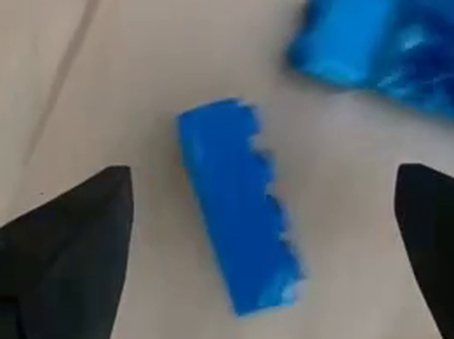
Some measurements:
1. How wide must the gripper open to fit around the blue block near (x=228, y=167)? I need it in centimeters. Round it. Use a full sentence.
The true width of the blue block near (x=228, y=167) is 2 centimetres.
2. Along whichever side is longest, how long is the blue block near (x=228, y=167)? I need it in centimeters. Round it. Use a full sentence.
The longest measurement of the blue block near (x=228, y=167) is around 7 centimetres.
3. From the camera, how far is the blue block near (x=228, y=167)? I need it in centimeters. Round it. Use a full sentence.
Relative to the camera, the blue block near (x=228, y=167) sits at a depth of 18 centimetres.
